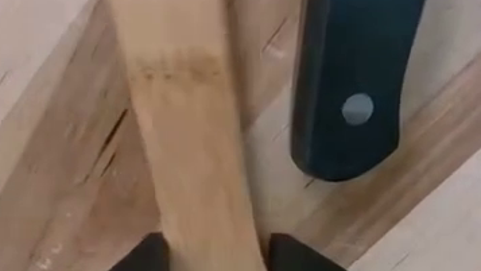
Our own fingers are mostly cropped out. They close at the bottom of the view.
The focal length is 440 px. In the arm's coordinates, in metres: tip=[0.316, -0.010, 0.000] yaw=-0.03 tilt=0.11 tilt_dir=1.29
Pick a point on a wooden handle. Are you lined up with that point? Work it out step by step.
Wooden handle: pixel (194, 167)
Spot straight below the gripper: (217, 258)
Gap right in the picture: about -0.007 m
Gap up in the picture: about 0.026 m
Picture right, in the arm's axes = (cos(yaw), sin(yaw)) = (cos(-0.03), sin(-0.03)) = (1.000, -0.030)
Picture up, in the arm's axes = (-sin(yaw), cos(yaw)) = (0.030, 1.000)
Move = gap right * picture right + gap up * picture up = -0.007 * (1.000, -0.030) + 0.026 * (0.030, 1.000) = (-0.006, 0.026) m
Goal = tip + move = (0.316, -0.010) + (-0.006, 0.026) = (0.310, 0.016) m
Length of the move = sqrt((-0.006)^2 + 0.026^2) = 0.027 m
Lined up (within 0.02 m)? 0.027 >= 0.02, so no
